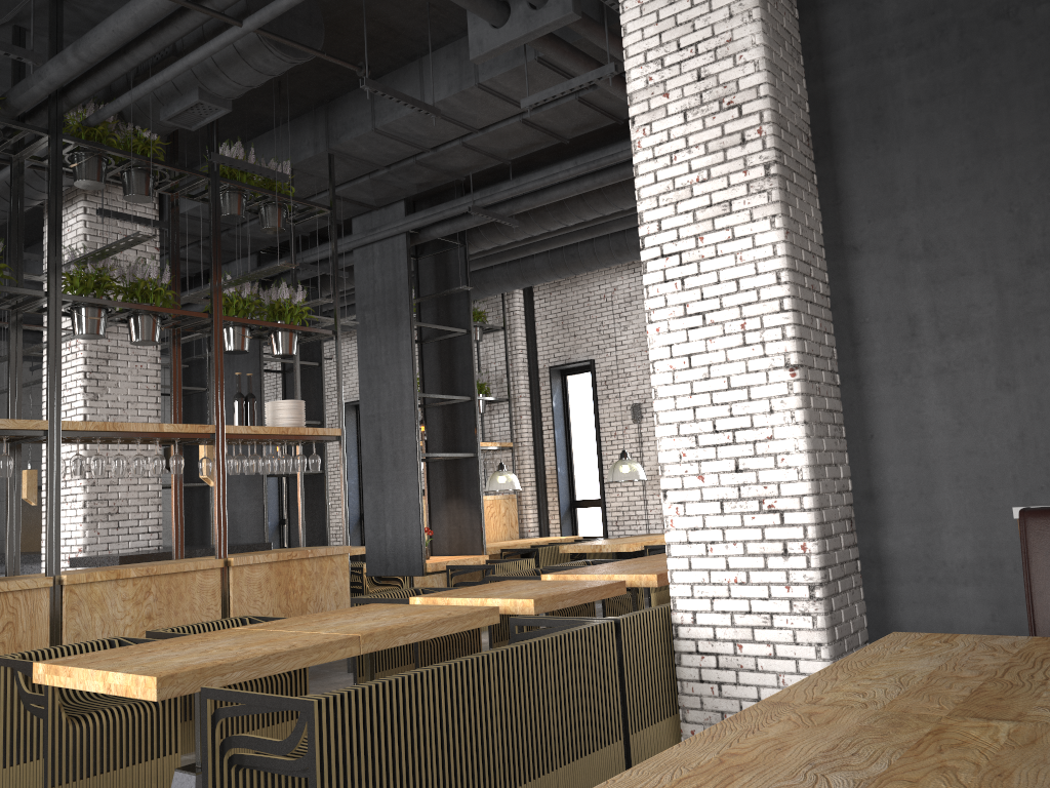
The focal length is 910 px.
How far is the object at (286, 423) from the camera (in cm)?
773.9
